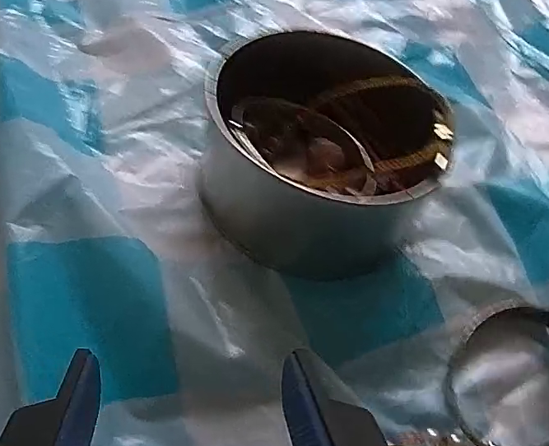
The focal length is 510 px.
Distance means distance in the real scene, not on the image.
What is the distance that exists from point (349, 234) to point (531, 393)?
0.100 m

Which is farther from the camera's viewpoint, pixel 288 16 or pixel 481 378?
pixel 288 16

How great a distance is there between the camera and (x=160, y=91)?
0.771 ft

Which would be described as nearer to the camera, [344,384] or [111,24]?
[344,384]

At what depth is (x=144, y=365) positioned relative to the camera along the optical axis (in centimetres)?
15.5

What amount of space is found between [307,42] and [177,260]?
11.2 cm

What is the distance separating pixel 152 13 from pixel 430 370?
0.241 m

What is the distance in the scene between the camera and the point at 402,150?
0.705 feet

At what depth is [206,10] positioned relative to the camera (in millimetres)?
283

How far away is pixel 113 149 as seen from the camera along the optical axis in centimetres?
20.9

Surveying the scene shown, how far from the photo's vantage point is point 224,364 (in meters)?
0.163

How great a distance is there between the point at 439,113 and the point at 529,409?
0.401 ft

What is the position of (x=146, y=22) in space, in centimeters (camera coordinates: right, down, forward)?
(-7.0, -11.5, 26.8)

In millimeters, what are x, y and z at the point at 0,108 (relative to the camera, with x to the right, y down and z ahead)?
(-110, -48, 181)

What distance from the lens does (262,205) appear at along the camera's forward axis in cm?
17.4

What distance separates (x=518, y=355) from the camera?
0.185 m

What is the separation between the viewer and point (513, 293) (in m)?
0.202

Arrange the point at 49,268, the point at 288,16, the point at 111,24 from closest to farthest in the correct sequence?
1. the point at 49,268
2. the point at 111,24
3. the point at 288,16

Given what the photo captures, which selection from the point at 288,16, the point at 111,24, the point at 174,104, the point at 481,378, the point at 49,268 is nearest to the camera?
the point at 49,268

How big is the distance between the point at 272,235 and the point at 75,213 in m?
0.070

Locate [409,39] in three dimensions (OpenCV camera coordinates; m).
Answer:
(0.087, -0.113, 0.296)

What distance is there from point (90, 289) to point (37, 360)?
3.0 centimetres

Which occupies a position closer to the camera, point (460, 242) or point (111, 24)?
point (460, 242)
